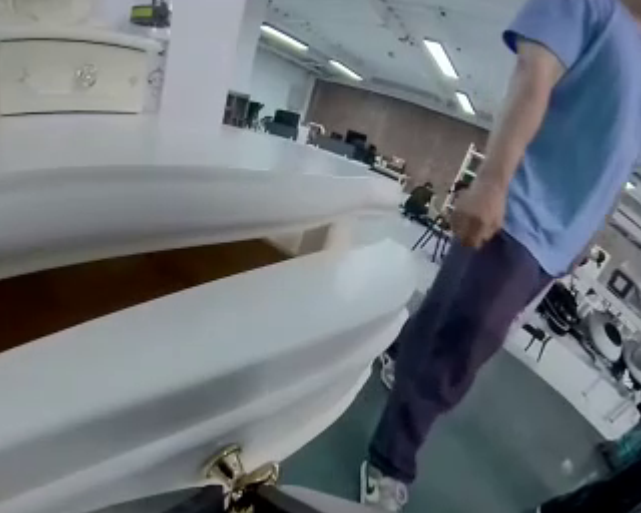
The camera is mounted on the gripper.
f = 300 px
Input: the depth at point (313,139)? Tell me briefly.
Output: Close to 597.9 cm.
Input: Estimate the distance from the camera to point (23,493). Tell me briefly.
Output: 4.0 cm from the camera.
Input: Distance between point (9,391) and point (315,319) please
Tell me briefly.
Output: roughly 10.5 cm
Input: Is point (89,91) less than 11 cm out from the lens?
Output: No
Input: How far does the camera sit from point (9,391)? Tell me briefly.
Output: It's about 4.7 cm away.
